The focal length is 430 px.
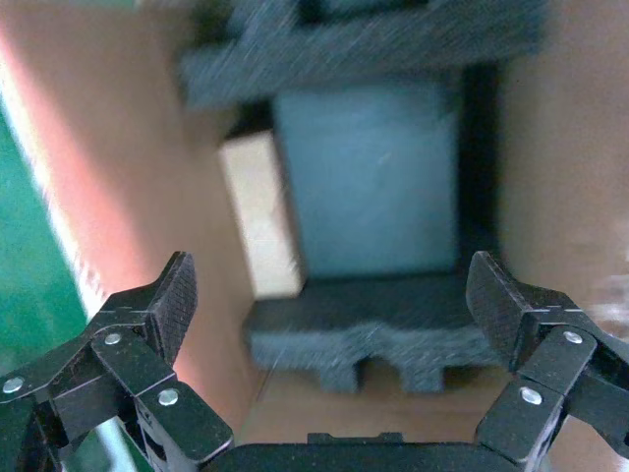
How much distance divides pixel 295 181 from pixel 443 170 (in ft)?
0.489

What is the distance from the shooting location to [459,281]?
448 mm

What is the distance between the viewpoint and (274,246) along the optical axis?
1.507 ft

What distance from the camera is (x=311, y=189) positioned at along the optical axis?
45.3cm

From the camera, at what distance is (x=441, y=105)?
391mm

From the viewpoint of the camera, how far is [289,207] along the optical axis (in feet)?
1.518

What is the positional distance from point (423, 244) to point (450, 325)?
10.0 cm

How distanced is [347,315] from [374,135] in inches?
7.02

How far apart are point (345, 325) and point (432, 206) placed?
15.0 cm

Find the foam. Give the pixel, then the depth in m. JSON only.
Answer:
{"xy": [372, 335], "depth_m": 0.405}

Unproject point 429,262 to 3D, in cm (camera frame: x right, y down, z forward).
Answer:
(12.5, 2.8, 46.8)

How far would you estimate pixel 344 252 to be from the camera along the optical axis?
0.481m

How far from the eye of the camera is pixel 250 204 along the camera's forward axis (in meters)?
0.441

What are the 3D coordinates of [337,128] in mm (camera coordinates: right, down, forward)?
(22, -104, 417)

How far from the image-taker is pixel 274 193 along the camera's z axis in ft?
1.435
